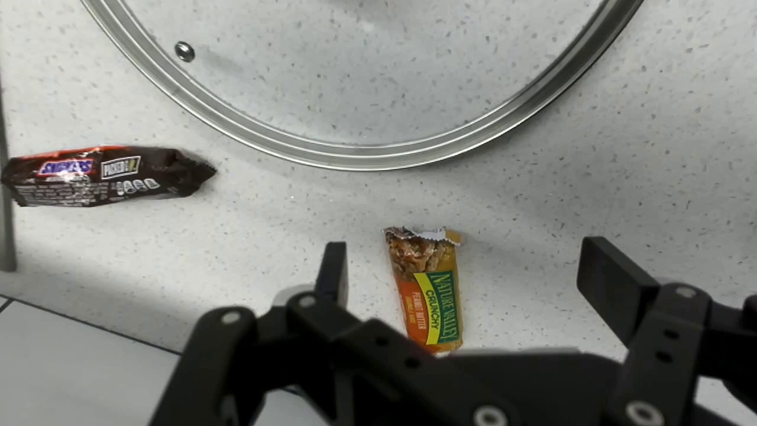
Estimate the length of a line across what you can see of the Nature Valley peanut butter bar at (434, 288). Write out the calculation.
Actual size ≈ 4.0 cm
Endpoints: (398, 290), (458, 288)
Size in the image = √((458 − 398)² + (290 − 288)²) = 60 px
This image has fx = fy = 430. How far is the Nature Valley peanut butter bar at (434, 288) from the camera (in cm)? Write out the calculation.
Distance from the camera = focal length × actual size ÷ size in the image = 430 × 4.0 ÷ 60 = 28.7 cm
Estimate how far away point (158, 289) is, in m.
0.350
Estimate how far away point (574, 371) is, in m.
0.088
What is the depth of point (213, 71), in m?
0.240
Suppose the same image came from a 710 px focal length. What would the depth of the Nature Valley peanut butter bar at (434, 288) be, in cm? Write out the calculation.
Distance from the camera = focal length × actual size ÷ size in the image = 710 × 4.0 ÷ 60 = 47.3 cm
